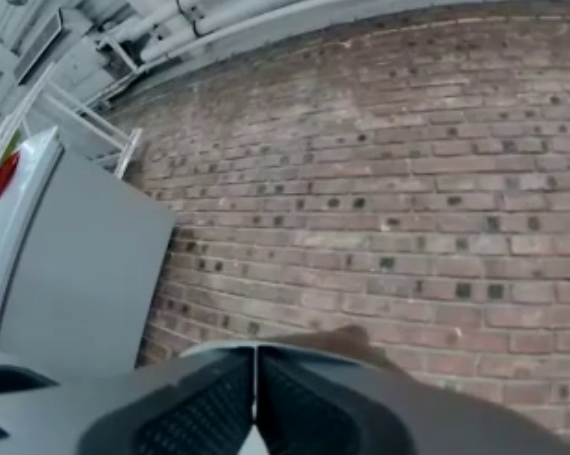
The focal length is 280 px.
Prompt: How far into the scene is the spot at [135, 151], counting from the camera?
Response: It's roughly 52.6 inches from the lens.

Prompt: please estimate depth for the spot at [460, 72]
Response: Somewhere near 30.0 inches.

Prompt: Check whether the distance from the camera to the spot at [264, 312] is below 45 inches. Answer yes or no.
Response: yes

